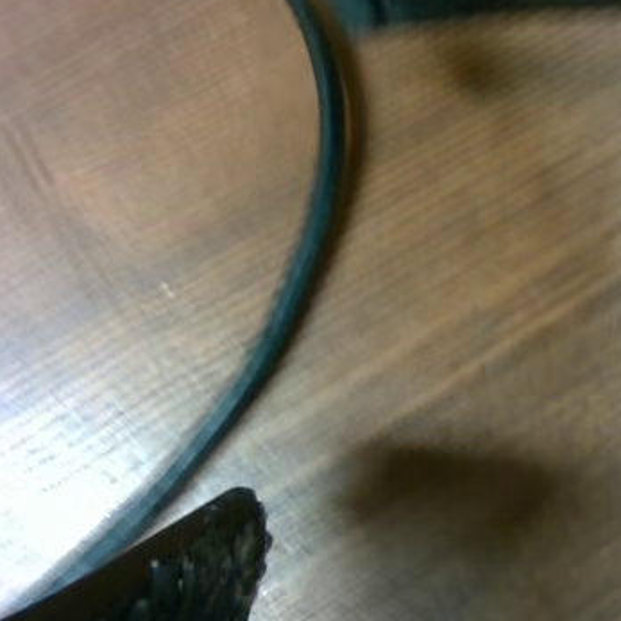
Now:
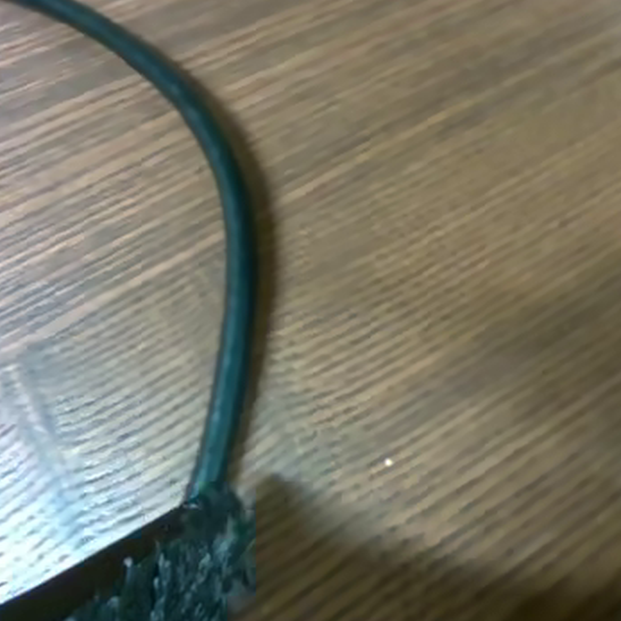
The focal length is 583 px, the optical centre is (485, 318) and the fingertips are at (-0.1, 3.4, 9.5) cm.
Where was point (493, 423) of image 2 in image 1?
[263, 265]
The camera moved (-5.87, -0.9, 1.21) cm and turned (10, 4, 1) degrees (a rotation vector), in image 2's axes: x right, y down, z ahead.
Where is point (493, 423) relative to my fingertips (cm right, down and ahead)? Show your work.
In image 1: (263, 265)
Lens distortion: small
Without the rotation = (263, 265) rotated by (-10, -4, -1) degrees = (215, 371)
Shift in x = 215 - 493 = -278 px
Pixels from centre = 215 - 485 = -270 px
Depth = (focal length * move right - pixels from centre * move ahead) / shift = (583 * (-5.87) - (-270) * 1.21) / (-278) = (-3422.21 - (-326.7)) / (-278) = -3095.51 / (-278) = 11.1 cm
Right of the camera = (x - centre x) * depth / focal length = (493 - 485) * 11.1 / 583 = 0.2 cm
Down from the camera = (y - centre y) * depth / focal length = (423 - 318) * 11.1 / 583 = 2.0 cm
From the fingertips = (right, down, depth) - fingertips = (0.2, 2.0, 11.1) - (-0.1, 3.4, 9.5) = (0.3, -1.4, 1.6) cm
Would the fingertips close on that exact spot? no
